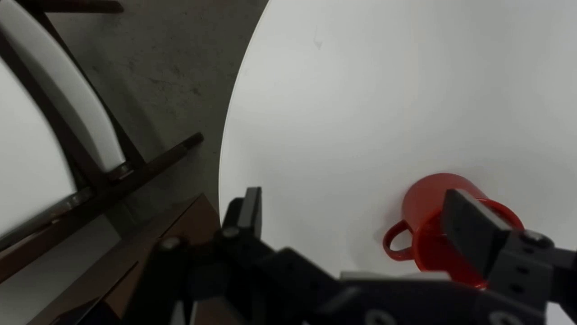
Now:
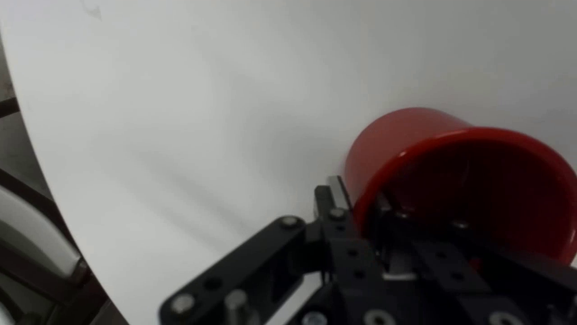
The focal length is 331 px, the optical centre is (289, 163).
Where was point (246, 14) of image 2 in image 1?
[401, 85]
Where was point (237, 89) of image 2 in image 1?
[373, 120]
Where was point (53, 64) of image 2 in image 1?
[276, 58]
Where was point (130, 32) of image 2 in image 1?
[332, 63]
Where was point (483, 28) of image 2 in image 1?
[516, 150]
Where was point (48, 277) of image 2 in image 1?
[93, 166]
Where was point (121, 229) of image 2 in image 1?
[254, 165]
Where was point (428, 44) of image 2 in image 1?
[486, 145]
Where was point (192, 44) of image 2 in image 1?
[363, 86]
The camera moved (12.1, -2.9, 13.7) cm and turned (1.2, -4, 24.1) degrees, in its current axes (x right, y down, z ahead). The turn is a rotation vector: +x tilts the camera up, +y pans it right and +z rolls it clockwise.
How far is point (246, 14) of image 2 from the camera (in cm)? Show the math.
Same point in image 1: (401, 85)
Lens distortion: small
Corrected for the turn = (401, 85) rotated by (-1.2, 4, -24.1) degrees = (385, 46)
Shift in x = 385 − 246 = 139 px
Pixels from centre = 385 − 289 = 96 px
Depth = (focal length × move right − pixels from centre × move ahead) / shift = (331 × 12.1 − 96 × 13.7) / 139 = (4005.1 − 1315.2) / 139 = 2689.9 / 139 = 19.4 cm
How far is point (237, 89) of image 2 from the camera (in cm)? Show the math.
Same point in image 1: (373, 120)
Lens distortion: small
Corrected for the turn = (373, 120) rotated by (-1.2, 4, -24.1) degrees = (373, 90)
Shift in x = 373 − 237 = 136 px
Pixels from centre = 373 − 289 = 84 px
Depth = (focal length × move right − pixels from centre × move ahead) / shift = (331 × 12.1 − 84 × 13.7) / 136 = (4005.1 − 1150.8) / 136 = 2854.3 / 136 = 21.0 cm
